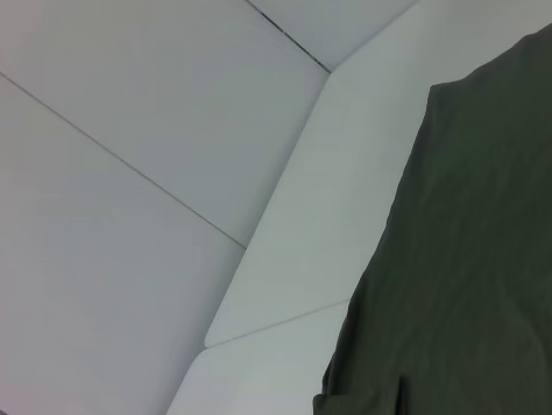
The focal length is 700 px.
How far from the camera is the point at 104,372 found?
3.192ft

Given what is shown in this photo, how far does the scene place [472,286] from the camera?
1.825 feet

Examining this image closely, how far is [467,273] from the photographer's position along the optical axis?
0.571 meters

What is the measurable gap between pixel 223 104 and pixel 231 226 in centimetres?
21.2

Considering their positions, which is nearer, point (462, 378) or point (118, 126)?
point (462, 378)

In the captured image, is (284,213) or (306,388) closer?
(306,388)

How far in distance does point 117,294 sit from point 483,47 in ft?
1.940

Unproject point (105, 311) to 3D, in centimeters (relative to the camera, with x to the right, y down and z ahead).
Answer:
(-24.2, 14.8, 99.7)

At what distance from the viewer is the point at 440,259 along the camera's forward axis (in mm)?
617

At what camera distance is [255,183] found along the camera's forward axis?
1186 millimetres

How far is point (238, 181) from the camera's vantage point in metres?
1.170

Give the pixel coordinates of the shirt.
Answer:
(511, 251)

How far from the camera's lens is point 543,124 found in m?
0.610

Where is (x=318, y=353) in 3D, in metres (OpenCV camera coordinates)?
(0.043, 0.148, 0.709)

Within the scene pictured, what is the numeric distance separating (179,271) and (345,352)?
0.475 metres

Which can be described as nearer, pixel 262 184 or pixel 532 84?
pixel 532 84

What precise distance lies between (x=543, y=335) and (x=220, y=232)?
71.9cm

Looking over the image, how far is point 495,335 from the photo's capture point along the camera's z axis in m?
0.499
